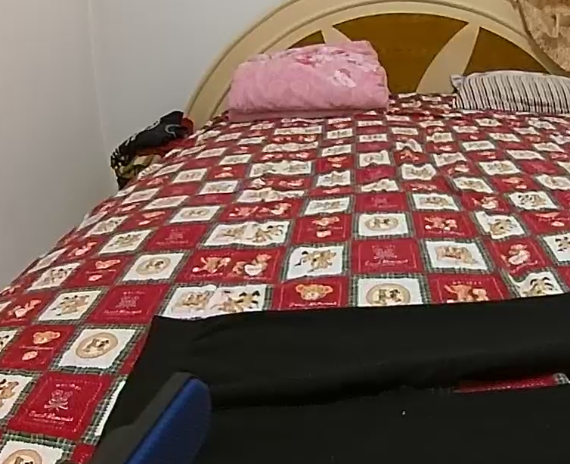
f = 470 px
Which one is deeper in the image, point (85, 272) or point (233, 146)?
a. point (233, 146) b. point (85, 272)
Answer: a.
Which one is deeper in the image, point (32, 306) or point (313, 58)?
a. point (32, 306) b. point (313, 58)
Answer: b.
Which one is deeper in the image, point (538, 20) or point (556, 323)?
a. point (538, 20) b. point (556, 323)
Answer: a.
